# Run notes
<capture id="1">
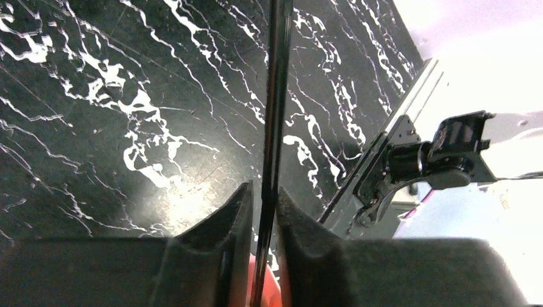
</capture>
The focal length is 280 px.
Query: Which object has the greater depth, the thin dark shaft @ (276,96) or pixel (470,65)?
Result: pixel (470,65)
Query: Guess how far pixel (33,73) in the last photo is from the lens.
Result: Close to 21 centimeters.
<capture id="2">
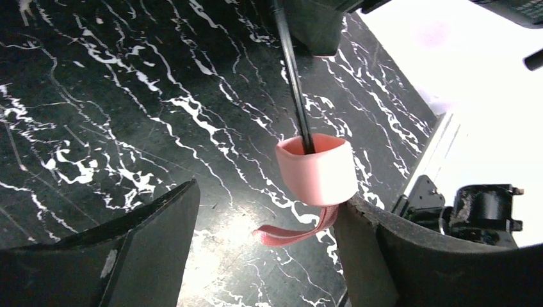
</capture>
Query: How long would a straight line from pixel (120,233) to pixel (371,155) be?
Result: About 43 centimeters.
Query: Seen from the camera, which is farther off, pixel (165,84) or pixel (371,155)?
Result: Farther: pixel (371,155)
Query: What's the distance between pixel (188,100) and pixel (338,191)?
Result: My estimate is 27 centimeters.
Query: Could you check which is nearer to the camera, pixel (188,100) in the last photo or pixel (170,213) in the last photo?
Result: Pixel (170,213) in the last photo is closer to the camera.
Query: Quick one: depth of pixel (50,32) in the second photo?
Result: About 28 centimeters from the camera.
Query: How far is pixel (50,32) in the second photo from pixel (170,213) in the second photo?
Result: About 29 centimeters.
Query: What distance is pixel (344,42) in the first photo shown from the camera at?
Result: Estimated at 43 centimeters.
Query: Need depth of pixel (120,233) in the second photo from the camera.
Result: Approximately 8 centimeters.
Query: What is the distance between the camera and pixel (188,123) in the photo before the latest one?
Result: 28 centimeters.
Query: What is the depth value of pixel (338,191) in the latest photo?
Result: Somewhere near 11 centimeters.
